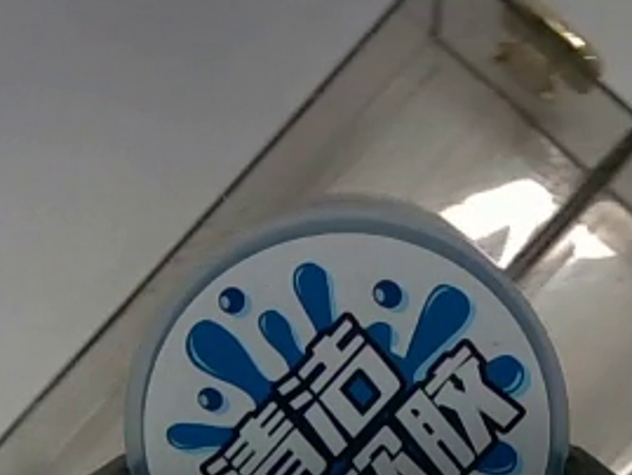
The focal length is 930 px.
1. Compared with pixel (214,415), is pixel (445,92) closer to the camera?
no
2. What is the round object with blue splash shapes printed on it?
It is a round tub or lid with a printed label showing Chinese characters.
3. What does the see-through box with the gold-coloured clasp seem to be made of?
Clear plastic
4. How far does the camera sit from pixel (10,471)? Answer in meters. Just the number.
0.327
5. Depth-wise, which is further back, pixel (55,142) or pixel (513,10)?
pixel (55,142)
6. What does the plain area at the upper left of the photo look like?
A plain, pale grey surface
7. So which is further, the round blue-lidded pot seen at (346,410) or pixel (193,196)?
pixel (193,196)
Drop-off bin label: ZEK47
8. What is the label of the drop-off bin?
ZEK47
